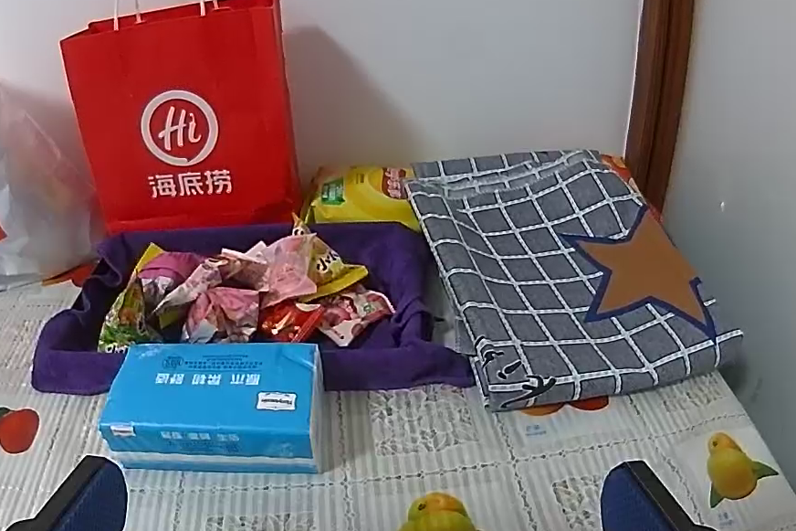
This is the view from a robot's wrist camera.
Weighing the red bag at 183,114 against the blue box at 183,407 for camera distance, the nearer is the blue box.
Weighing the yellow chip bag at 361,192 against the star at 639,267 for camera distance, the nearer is the star.
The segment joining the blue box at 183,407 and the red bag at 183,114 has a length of 31.4 cm.
